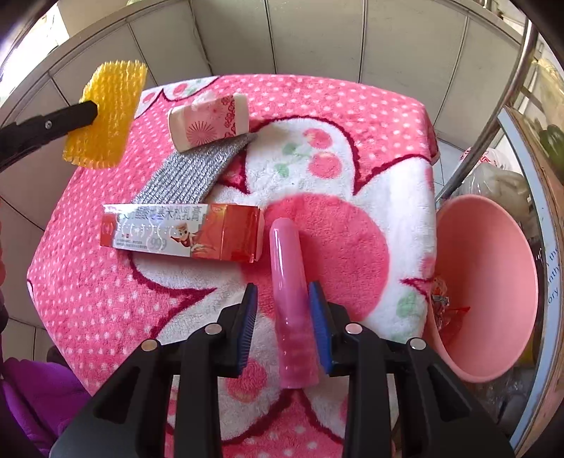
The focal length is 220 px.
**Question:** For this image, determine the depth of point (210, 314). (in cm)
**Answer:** 14.1

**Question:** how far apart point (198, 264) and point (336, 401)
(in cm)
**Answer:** 14.0

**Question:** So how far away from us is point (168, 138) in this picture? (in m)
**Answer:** 0.233

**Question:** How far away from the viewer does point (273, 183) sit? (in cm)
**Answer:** 18.4

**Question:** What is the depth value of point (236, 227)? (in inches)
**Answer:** 5.7

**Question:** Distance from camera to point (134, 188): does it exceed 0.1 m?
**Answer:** yep

